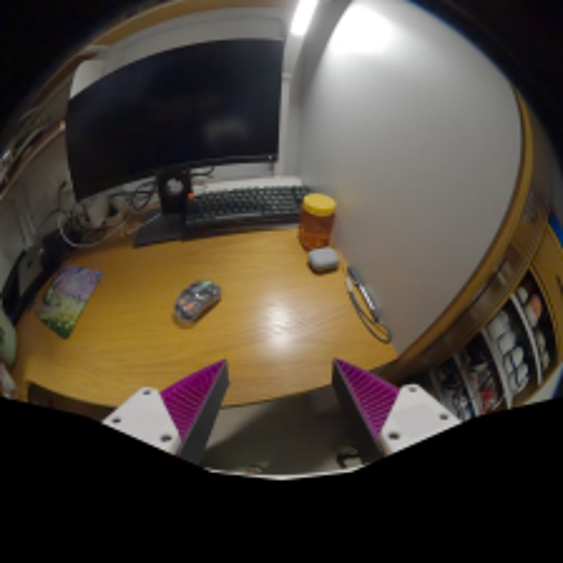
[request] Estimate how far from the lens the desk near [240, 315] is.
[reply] 39.7 centimetres
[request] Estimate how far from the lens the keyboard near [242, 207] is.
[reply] 54.5 centimetres
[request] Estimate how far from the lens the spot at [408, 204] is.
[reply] 28.9 centimetres
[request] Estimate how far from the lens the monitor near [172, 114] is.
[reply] 31.7 centimetres
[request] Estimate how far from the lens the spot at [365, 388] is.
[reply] 11.0 centimetres
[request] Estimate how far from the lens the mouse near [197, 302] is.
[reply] 37.6 centimetres
